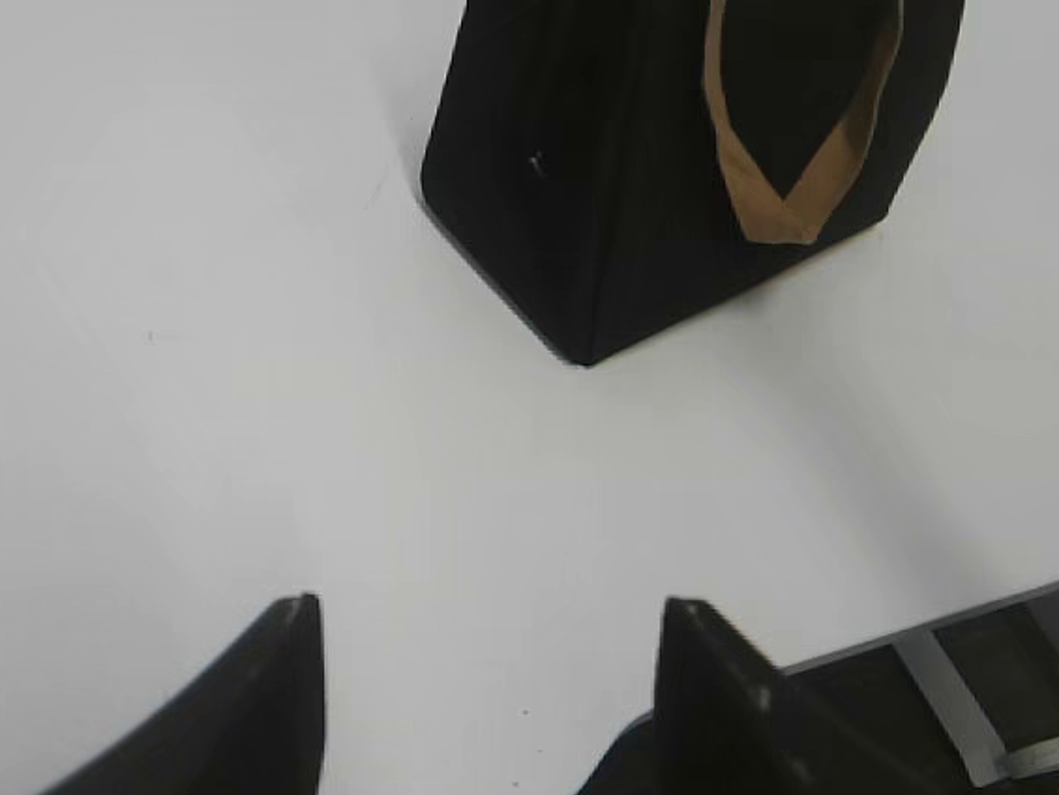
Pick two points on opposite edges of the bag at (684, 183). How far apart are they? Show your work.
Real span ≈ 26.7 cm
Edges: (420, 183), (900, 183)
Span in pixels = 900 - 420 = 480 px
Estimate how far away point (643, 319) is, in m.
0.46
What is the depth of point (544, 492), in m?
0.41
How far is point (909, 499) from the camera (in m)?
0.43
